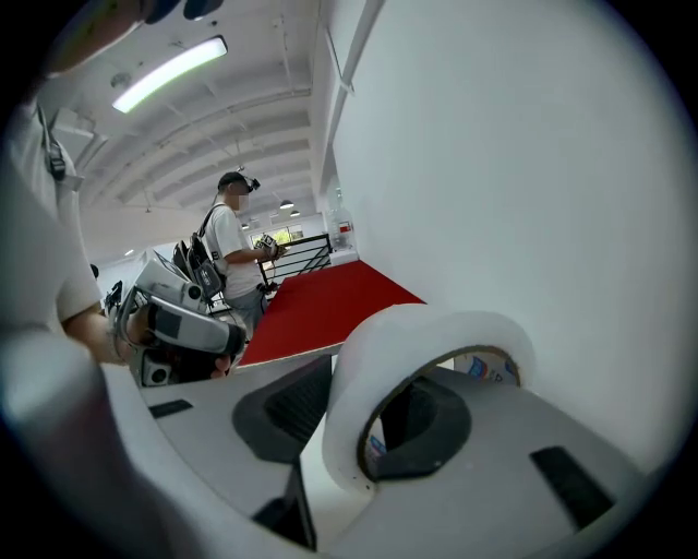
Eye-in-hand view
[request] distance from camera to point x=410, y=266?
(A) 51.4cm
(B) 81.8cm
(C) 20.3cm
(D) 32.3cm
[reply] B
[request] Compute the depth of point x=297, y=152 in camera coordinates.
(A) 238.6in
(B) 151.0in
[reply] B
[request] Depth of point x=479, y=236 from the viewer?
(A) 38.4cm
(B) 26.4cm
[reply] A
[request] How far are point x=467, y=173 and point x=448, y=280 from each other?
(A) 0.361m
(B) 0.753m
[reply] A
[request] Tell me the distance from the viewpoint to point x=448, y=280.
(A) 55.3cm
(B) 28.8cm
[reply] A
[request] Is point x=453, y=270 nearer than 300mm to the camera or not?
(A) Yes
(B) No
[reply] B
